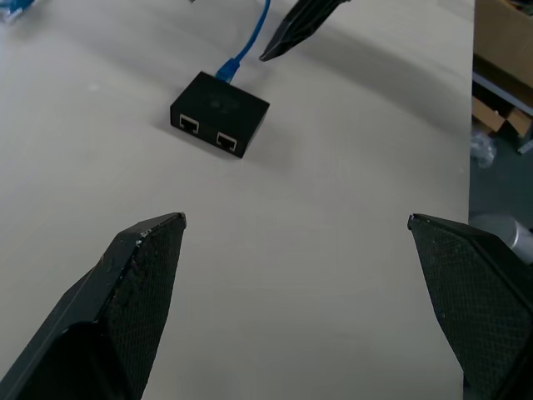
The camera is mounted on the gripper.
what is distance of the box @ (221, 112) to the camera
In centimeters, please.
It's 20.1 cm away.
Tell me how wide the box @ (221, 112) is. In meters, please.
Approximately 0.051 m.
